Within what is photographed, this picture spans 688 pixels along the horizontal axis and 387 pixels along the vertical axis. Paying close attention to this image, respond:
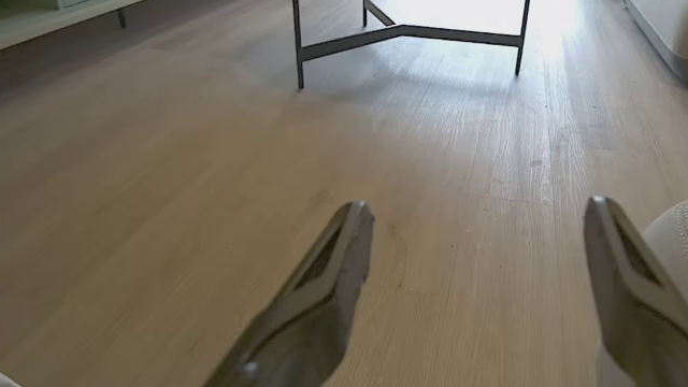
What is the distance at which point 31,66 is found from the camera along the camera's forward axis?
5.670ft

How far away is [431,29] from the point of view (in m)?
1.639

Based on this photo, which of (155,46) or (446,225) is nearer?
(446,225)

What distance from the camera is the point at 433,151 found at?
124.1 centimetres

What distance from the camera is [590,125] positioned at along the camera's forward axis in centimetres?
133.4

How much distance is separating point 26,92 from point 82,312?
922 mm

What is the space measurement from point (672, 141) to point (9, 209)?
144.1 cm

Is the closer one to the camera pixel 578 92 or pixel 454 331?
pixel 454 331

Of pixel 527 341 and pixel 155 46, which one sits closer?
pixel 527 341

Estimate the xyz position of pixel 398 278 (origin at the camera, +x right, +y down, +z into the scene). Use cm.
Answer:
(9.0, 13.9, 89.3)

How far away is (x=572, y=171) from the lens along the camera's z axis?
3.731ft

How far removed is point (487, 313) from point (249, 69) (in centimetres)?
115.5

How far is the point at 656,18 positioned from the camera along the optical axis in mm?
1781

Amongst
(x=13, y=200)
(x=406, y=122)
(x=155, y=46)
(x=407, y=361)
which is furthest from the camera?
(x=155, y=46)

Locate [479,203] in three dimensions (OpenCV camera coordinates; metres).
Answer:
(0.271, 0.024, 1.055)

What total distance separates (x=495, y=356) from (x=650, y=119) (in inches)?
38.29

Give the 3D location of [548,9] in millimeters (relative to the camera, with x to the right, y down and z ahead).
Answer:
(980, -894, 2391)

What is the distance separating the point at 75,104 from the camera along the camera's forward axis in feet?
4.942

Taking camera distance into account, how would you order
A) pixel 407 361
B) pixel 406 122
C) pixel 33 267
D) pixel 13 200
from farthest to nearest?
1. pixel 406 122
2. pixel 13 200
3. pixel 33 267
4. pixel 407 361

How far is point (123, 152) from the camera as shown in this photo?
4.236 ft

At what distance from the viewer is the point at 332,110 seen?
1.440m

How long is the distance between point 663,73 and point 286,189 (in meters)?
1.358

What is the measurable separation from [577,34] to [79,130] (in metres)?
1.741
